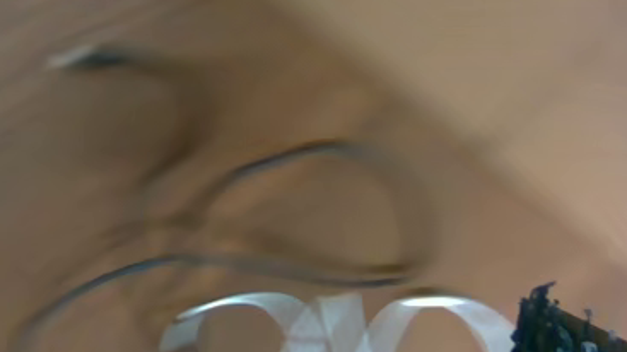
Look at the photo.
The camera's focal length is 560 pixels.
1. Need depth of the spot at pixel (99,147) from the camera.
The camera is 41.6 cm from the spot at pixel (99,147).
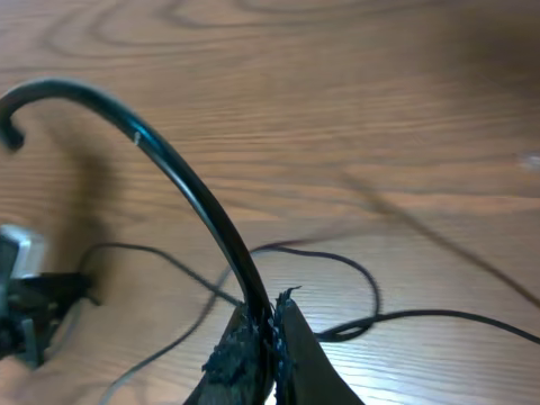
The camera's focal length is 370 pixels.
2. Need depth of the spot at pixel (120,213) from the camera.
The camera is 42.4 cm from the spot at pixel (120,213).
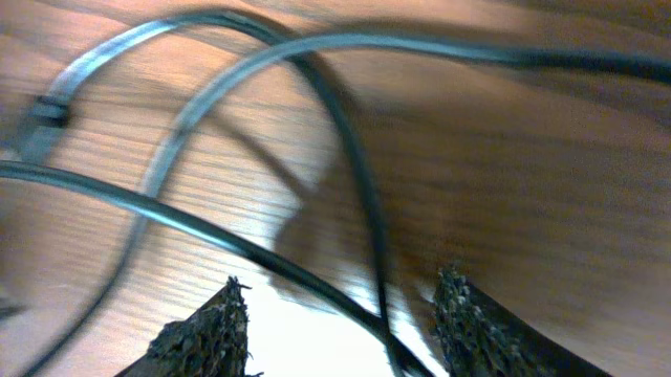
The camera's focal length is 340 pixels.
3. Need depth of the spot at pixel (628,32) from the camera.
The camera is 7.7 cm from the spot at pixel (628,32).
